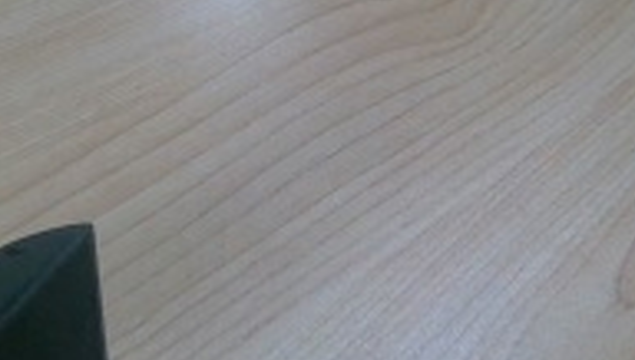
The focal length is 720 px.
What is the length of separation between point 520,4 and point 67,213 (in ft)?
0.53

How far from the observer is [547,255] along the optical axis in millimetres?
184

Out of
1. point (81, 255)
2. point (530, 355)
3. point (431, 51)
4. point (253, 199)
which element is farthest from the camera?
point (431, 51)

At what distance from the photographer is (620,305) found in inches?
6.90

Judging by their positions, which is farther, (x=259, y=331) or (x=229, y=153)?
(x=229, y=153)

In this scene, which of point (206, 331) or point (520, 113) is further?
point (520, 113)

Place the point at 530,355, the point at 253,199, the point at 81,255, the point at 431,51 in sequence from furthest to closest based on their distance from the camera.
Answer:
the point at 431,51 > the point at 253,199 > the point at 530,355 > the point at 81,255

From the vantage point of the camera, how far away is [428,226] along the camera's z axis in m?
0.19

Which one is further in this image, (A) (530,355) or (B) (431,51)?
(B) (431,51)

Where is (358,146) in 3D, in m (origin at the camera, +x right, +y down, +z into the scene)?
(0.012, -0.009, 0.208)

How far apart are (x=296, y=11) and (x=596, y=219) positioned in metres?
0.12

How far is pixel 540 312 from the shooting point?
0.17m

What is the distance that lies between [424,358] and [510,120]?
82 mm

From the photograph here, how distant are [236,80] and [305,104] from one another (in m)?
0.02

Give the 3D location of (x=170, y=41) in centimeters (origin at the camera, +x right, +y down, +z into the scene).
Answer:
(-4.8, -4.5, 23.6)

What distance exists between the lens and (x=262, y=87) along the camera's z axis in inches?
8.76

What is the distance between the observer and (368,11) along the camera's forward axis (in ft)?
0.80

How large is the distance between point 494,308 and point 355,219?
0.04 m

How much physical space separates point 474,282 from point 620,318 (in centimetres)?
3.6

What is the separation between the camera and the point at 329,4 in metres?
0.25

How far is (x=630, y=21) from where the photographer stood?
0.24 meters

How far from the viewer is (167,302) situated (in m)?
0.18

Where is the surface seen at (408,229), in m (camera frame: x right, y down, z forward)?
(0.024, 0.013, 0.190)
